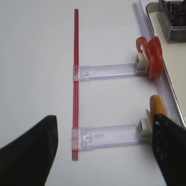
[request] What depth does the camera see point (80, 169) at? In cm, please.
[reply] about 31.2 cm
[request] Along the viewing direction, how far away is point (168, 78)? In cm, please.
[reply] about 36.5 cm
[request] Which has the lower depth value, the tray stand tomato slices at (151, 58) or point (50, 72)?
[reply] the tray stand tomato slices at (151, 58)
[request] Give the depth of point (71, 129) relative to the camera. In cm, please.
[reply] about 34.6 cm
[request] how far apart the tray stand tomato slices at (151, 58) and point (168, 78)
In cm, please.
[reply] about 5.6 cm
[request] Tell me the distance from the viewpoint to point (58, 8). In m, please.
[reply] about 0.529 m
